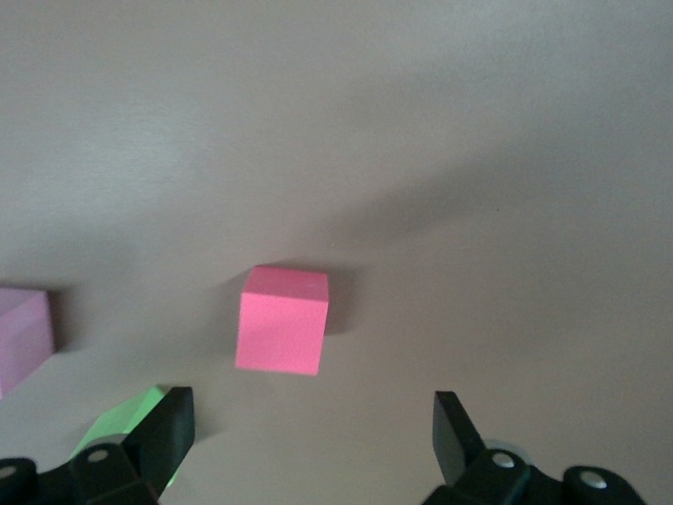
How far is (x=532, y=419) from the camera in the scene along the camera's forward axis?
40.2 centimetres

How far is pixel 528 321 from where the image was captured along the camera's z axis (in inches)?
14.43

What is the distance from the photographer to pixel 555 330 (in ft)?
1.22

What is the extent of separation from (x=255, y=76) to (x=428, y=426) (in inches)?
13.63

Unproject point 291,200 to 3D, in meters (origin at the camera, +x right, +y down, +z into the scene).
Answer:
(-0.038, -0.044, 0.320)

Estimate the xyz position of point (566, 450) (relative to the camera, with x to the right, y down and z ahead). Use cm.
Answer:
(23.4, 20.1, 41.8)

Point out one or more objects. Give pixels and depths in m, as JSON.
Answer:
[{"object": "red block", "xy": [282, 319], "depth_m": 0.288}]

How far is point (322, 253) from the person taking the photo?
13.19 inches

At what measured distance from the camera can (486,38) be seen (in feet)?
0.96

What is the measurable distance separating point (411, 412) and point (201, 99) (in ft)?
1.07

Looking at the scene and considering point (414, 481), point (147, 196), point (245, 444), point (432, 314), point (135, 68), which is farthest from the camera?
point (414, 481)

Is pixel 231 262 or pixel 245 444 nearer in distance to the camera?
pixel 231 262

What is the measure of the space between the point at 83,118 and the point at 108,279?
12.5 centimetres

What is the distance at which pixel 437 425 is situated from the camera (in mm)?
144

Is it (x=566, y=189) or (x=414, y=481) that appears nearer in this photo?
(x=566, y=189)

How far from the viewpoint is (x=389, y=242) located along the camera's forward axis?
0.34 m

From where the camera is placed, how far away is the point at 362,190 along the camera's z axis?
32.1 centimetres

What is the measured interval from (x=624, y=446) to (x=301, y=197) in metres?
0.42
